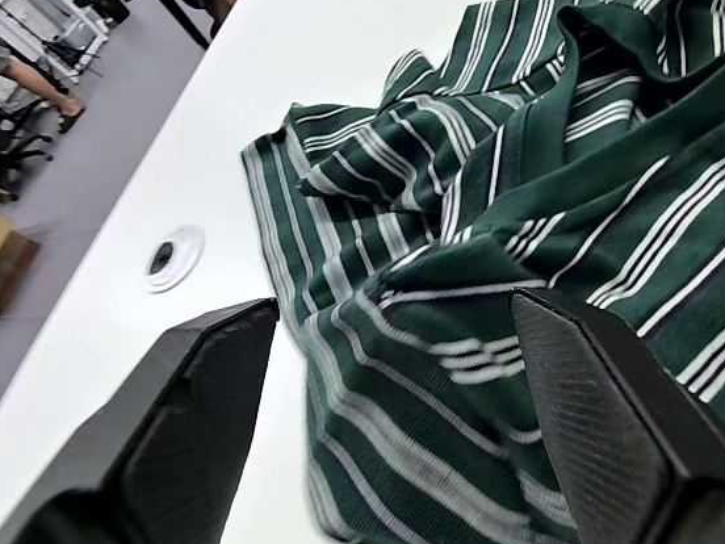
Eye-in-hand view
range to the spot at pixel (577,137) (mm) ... 189
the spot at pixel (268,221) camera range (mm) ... 288
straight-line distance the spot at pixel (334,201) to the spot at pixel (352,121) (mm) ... 74
